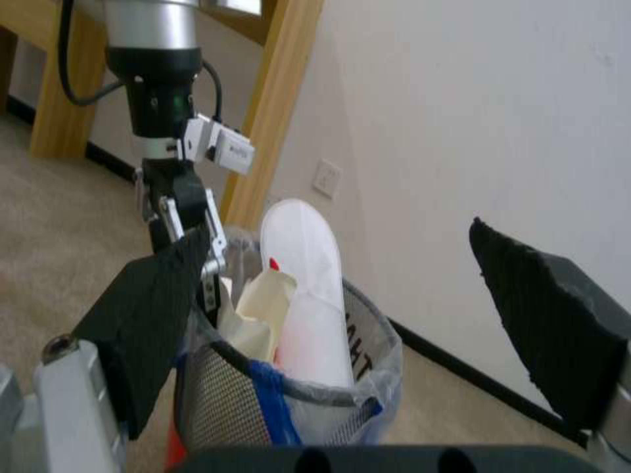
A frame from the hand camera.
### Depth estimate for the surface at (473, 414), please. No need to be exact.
1.05 m.

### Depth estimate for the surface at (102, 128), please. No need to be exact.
1.29 m.

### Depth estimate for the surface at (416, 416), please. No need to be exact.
0.88 m.

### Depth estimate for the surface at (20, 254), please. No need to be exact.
0.64 m.

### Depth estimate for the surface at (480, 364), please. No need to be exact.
1.27 m.

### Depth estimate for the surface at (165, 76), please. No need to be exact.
0.23 m.

